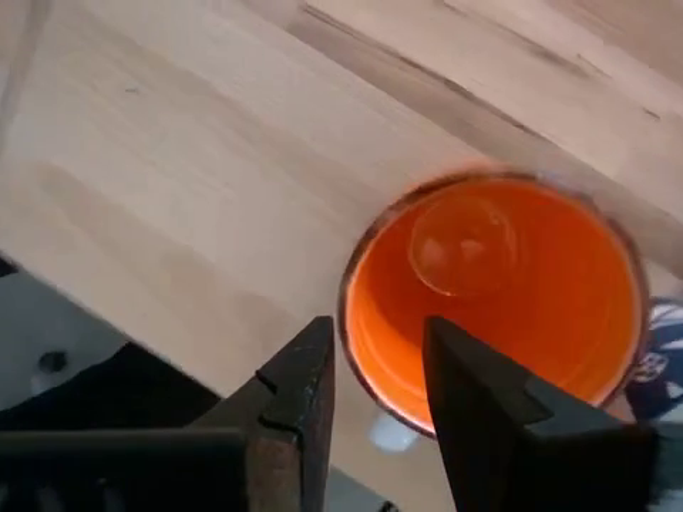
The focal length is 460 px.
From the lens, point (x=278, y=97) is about 23 cm away.
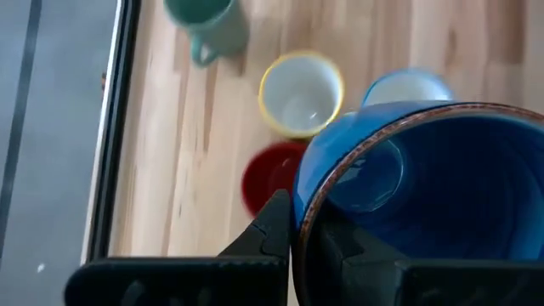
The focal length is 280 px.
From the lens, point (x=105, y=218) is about 40 cm away.
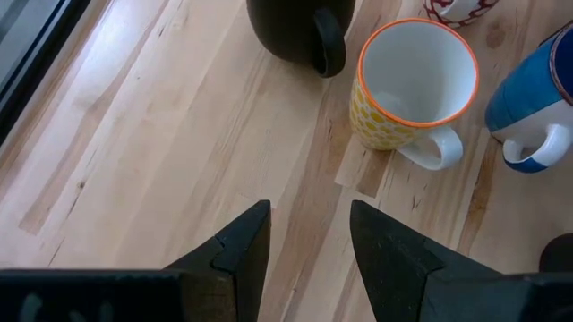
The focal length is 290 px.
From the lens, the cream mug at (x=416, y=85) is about 27 cm away.
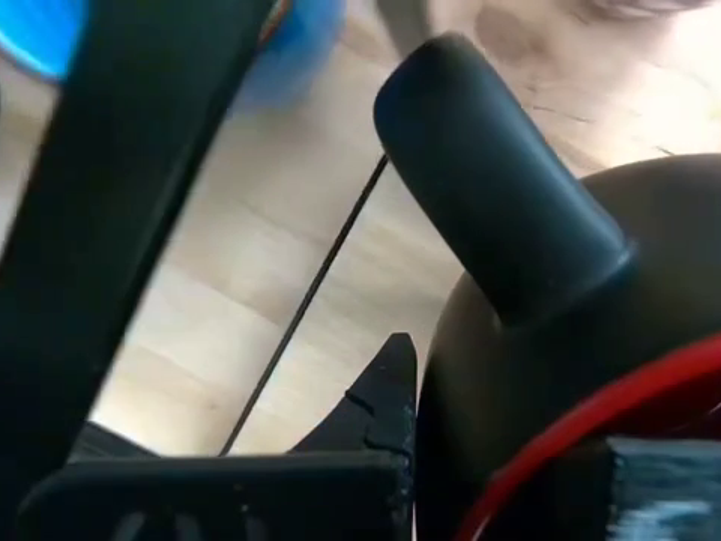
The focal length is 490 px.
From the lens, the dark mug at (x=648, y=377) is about 5 cm away.
